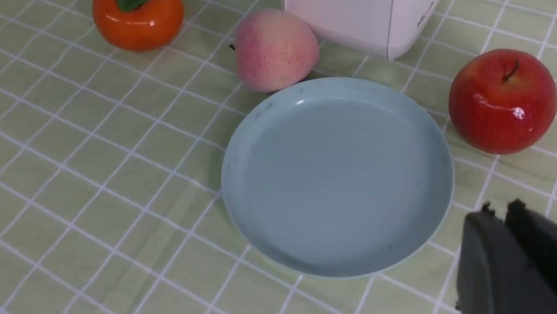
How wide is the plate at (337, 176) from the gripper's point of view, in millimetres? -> 186 millimetres
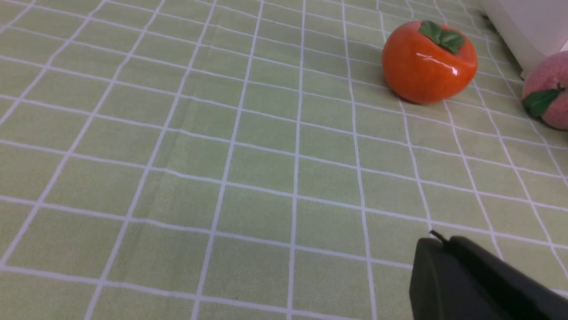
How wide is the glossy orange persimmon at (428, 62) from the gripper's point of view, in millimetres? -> 81 millimetres
